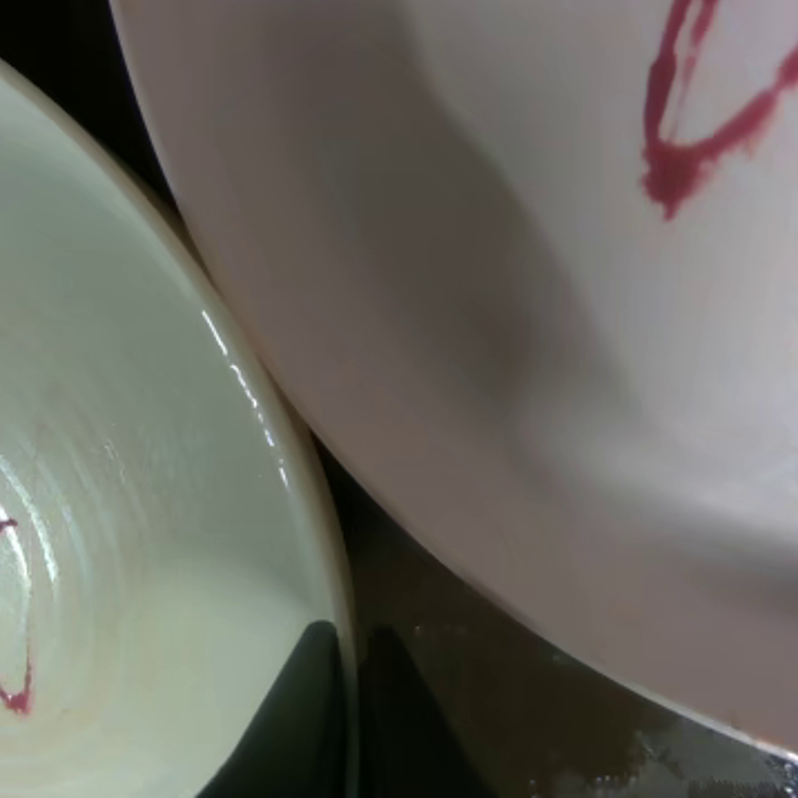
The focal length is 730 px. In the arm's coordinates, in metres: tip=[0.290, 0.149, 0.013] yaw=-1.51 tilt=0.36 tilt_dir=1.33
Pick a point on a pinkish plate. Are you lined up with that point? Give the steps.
Pinkish plate: at (714, 331)
Where the gripper would land: (398, 568)
Error right in the picture ~ 0.039 m
Error up in the picture ~ 0.043 m
Picture right, in the arm's axes = (cos(yaw), sin(yaw)) = (cos(-1.51), sin(-1.51)) = (0.061, -0.998)
Picture up, in the arm's axes = (-sin(yaw), cos(yaw)) = (0.998, 0.061)
Move = error right * picture right + error up * picture up = 0.039 * (0.061, -0.998) + 0.043 * (0.998, 0.061) = (0.045, -0.036) m
New position = tip + move = (0.290, 0.149) + (0.045, -0.036) = (0.335, 0.113) m
Length of the move = sqrt(0.045**2 + (-0.036)**2) = 0.058 m
Lined up (within 0.02 m)? 0.058 >= 0.02, so no
